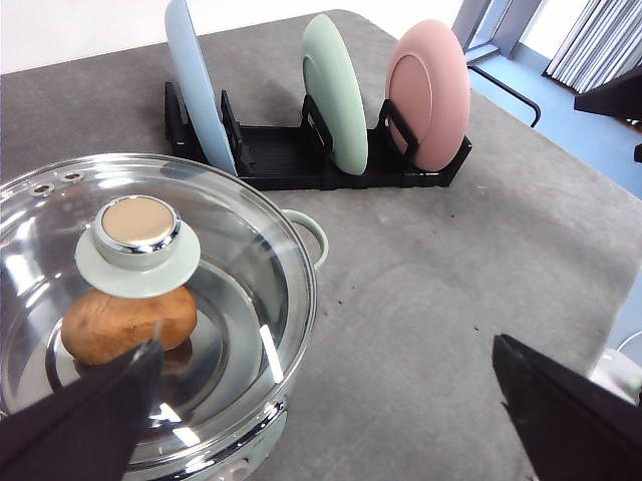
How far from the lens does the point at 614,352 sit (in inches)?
22.10

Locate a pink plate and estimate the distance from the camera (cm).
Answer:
[430, 95], 57.4 cm

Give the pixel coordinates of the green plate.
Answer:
[336,95]

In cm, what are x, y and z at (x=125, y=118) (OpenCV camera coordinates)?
(-28.1, -16.4, 61.9)

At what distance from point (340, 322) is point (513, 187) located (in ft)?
1.401

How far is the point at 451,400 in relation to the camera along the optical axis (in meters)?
0.461

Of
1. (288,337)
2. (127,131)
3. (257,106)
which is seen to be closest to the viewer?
(288,337)

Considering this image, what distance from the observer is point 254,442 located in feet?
0.926

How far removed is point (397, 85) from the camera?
2.142 feet

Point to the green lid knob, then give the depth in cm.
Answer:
[138,232], 26.2 cm

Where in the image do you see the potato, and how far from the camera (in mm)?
(128, 324), 327 mm

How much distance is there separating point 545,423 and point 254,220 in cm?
31.7

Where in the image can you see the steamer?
(150,332)

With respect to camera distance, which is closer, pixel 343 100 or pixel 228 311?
pixel 228 311

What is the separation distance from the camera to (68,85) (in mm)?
634

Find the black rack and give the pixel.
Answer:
(301, 165)

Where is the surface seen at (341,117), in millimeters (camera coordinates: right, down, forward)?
(9, -143, 531)

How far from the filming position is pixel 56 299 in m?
0.369

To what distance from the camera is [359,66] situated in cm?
90.1

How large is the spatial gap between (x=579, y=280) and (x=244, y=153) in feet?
1.621

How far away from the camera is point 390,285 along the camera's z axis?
0.543 metres

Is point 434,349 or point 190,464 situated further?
point 434,349

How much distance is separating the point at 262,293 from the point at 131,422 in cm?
30.8
